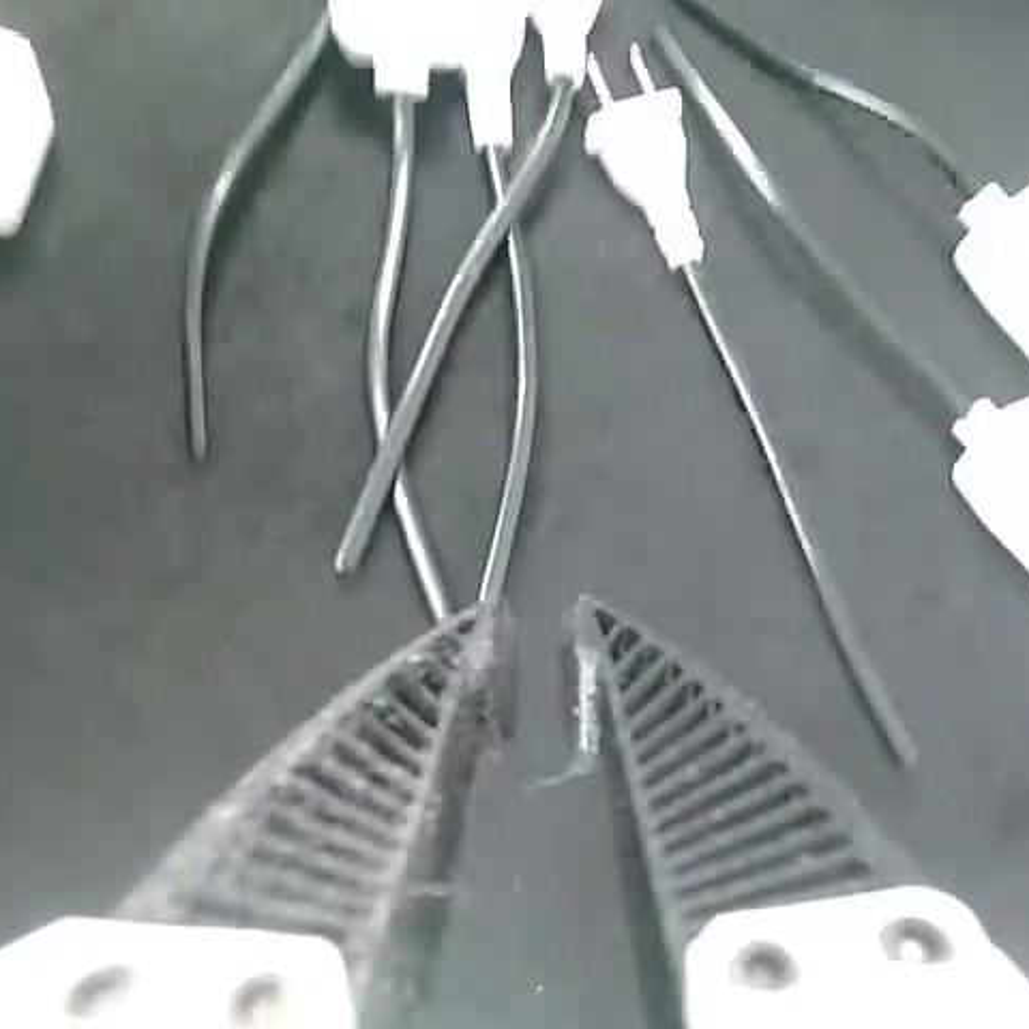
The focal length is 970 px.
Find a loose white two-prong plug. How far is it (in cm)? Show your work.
Pixel: (644, 153)
Edges: (599, 164), (686, 152)
Span in the image = sqrt((686 - 599)**2 + (164 - 152)**2) = 88 px
Actual span ~ 2.2 cm
Depth = focal length * actual span / span in the image = 970 * 2.2 / 88 = 24.2 cm
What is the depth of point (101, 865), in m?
0.175
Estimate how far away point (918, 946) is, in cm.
7.7
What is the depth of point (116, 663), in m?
0.184
